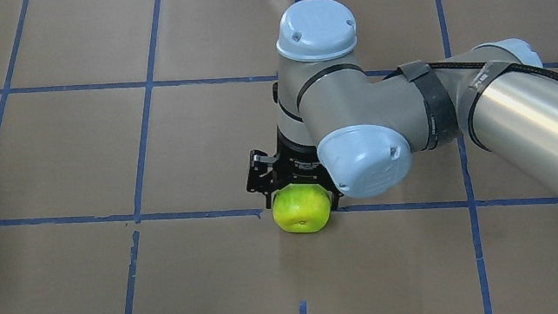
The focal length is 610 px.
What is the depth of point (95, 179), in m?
0.926
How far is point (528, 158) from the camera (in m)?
0.462
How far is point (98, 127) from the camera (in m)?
0.967
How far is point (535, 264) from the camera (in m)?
0.831
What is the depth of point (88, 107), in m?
0.986
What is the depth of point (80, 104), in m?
0.986
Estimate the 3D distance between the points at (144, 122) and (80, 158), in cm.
11.4
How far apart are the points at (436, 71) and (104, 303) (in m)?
0.543
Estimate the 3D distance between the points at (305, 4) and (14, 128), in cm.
60.2
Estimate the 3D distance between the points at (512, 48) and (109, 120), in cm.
64.2
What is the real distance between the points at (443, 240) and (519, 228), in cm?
11.0
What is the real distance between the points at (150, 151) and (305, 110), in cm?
42.7
